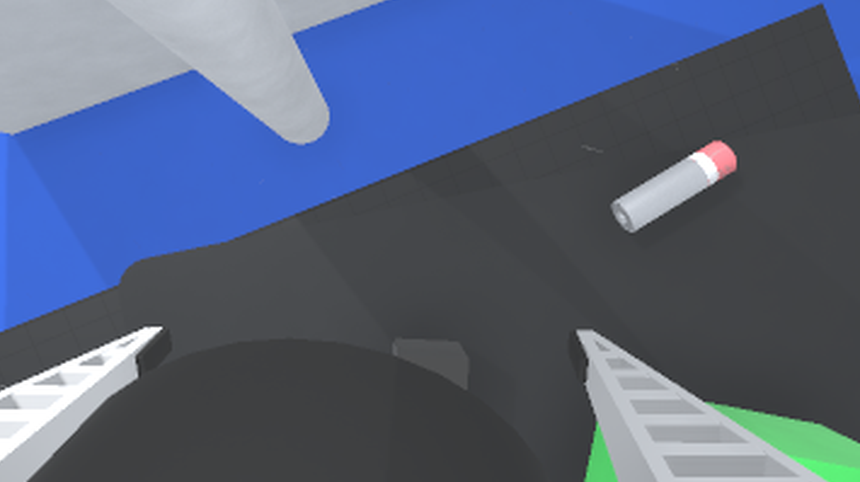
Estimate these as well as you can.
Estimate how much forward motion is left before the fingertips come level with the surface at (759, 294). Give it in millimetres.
Approximately 142 mm.
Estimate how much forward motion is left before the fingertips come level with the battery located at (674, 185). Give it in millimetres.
Approximately 136 mm.
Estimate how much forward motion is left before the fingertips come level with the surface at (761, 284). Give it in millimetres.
Approximately 144 mm.
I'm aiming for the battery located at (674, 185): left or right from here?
Right, no doubt.
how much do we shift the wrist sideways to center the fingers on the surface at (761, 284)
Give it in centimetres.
That's 19.3 cm right.
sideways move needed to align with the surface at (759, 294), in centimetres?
Roughly 19.2 cm right for the surface at (759, 294).
